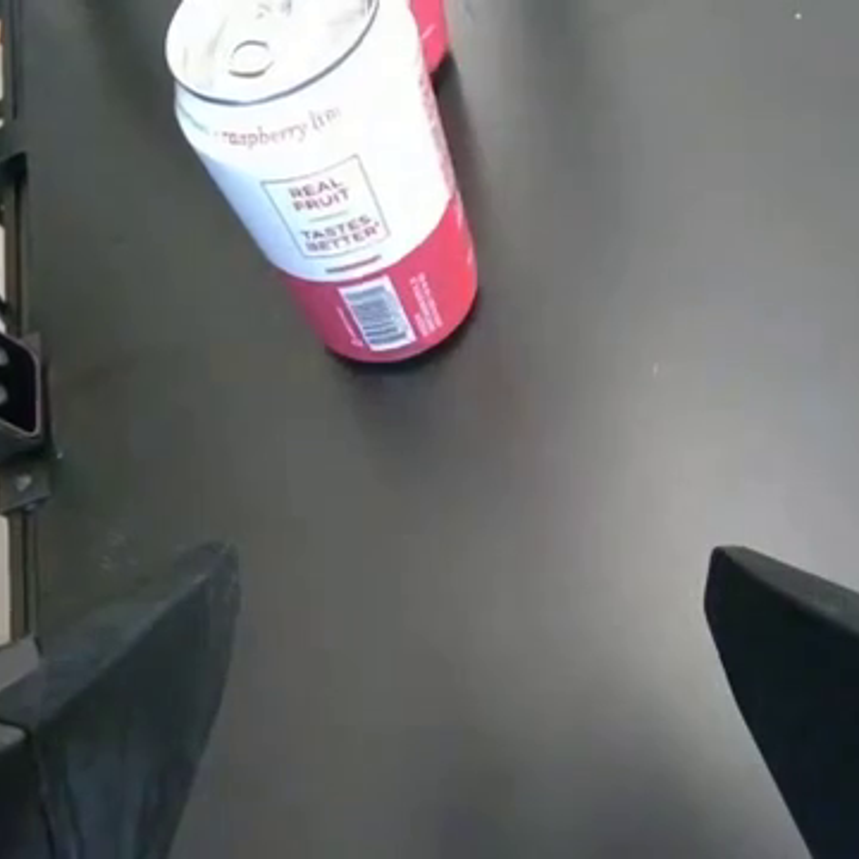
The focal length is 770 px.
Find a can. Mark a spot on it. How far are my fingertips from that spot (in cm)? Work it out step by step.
Where the fingertips would meet: at (480, 566), depth ≈ 10.9 cm
Can: at (309, 108), depth ≈ 18.1 cm
Ahead = object depth − fingertip depth = 18.1 − 10.9 = 7.2 cm
Right of the fingertips ≈ -3.3 cm
Down from the fingertips ≈ -9.5 cm
Total distance = √(ahead² + right² + down²) = √(7.2² + (-3.3)² + (-9.5)²) = 12.4 cm
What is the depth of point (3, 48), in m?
0.429
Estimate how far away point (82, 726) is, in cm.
6.4
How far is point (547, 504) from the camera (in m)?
0.247
